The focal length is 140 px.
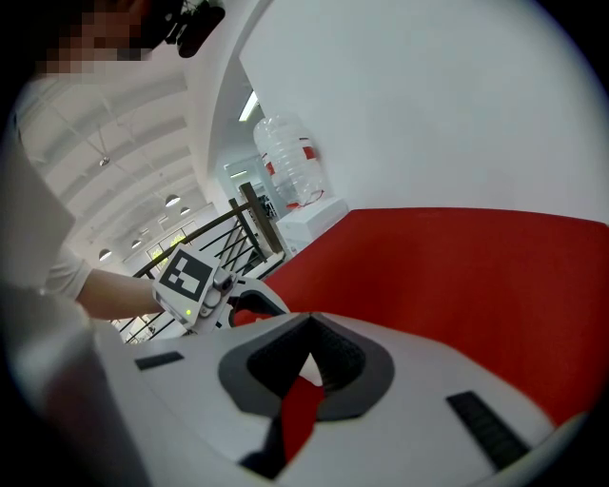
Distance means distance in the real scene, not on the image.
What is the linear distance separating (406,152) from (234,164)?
514.8 cm

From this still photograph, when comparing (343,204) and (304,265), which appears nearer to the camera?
(304,265)

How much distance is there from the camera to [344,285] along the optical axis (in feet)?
1.053

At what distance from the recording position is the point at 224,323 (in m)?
0.152

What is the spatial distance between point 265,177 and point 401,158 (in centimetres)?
511.6

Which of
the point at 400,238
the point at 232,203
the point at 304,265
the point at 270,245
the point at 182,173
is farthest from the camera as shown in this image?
the point at 182,173

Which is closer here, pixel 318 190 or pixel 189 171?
pixel 318 190

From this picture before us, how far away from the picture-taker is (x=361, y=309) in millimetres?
249

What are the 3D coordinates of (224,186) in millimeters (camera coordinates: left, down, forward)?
(2424, -1639, 3776)

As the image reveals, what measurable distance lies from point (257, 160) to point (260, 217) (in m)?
3.519

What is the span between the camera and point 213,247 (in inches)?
91.46

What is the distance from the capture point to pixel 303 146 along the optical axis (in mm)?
561

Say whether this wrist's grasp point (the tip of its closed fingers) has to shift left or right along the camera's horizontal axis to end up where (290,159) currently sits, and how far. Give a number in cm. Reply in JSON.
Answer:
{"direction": "left", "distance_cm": 6.0}

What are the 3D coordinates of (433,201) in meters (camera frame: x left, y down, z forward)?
(-0.466, -0.150, 0.412)

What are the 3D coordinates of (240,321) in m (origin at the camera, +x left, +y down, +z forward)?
(0.175, 0.214, 0.336)

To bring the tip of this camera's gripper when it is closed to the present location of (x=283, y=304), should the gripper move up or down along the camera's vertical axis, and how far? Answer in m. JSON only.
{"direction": "down", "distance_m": 0.052}

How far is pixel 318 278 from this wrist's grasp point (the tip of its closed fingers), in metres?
0.283

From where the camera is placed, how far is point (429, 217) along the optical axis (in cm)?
39.1

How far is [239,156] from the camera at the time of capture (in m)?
3.902

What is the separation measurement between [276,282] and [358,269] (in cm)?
24.9

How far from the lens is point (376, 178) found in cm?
54.0

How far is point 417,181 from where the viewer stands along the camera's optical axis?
1.383ft

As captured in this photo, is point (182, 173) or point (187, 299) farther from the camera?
point (182, 173)

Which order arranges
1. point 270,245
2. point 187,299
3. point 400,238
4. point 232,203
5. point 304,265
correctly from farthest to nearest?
point 232,203
point 270,245
point 304,265
point 400,238
point 187,299

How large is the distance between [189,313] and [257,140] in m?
0.731

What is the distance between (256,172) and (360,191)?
506.6cm

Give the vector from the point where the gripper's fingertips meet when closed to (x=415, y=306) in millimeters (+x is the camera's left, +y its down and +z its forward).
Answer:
(-196, 59, 94)
